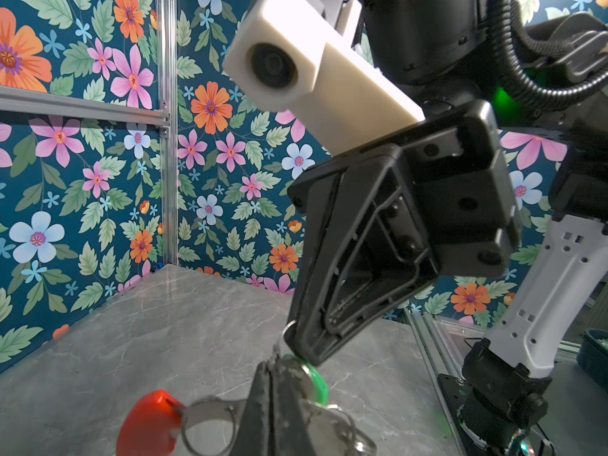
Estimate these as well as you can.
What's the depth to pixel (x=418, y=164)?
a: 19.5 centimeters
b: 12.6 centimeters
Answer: b
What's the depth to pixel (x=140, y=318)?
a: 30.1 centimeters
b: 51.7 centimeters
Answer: b
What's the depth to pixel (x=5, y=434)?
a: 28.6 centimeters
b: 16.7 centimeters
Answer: a
